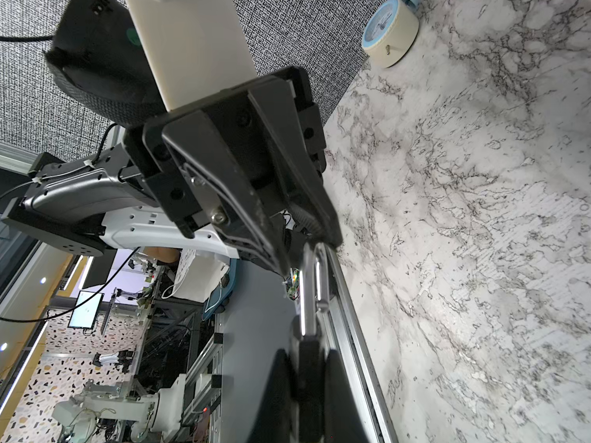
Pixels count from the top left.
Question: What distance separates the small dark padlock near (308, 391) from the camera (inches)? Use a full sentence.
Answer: The camera sees the small dark padlock near (308, 391) at a depth of 3.2 inches.

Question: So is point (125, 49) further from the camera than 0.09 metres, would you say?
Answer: yes

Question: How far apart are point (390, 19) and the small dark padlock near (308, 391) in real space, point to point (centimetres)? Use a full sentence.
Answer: A straight line from point (390, 19) to the small dark padlock near (308, 391) would be 49.0 centimetres long.

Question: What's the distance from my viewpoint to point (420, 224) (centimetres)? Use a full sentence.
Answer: Looking through the camera, point (420, 224) is about 31.4 centimetres away.

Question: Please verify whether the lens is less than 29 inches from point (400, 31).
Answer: yes

